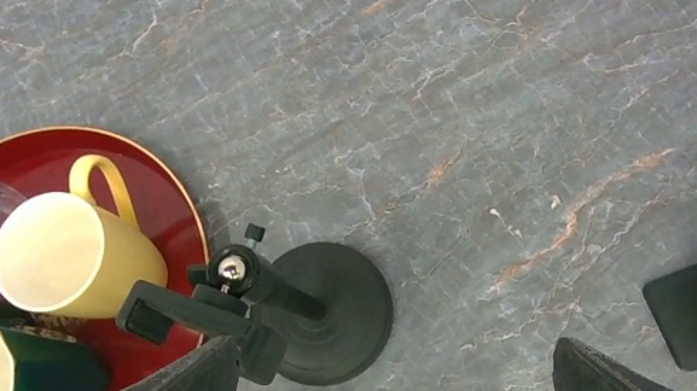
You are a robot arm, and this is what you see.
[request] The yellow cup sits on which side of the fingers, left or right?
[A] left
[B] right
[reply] [A]
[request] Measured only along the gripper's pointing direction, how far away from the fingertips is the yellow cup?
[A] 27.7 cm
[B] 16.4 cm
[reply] [B]
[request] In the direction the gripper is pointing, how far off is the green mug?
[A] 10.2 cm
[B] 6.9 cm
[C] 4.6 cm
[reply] [A]
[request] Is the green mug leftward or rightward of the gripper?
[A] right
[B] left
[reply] [B]
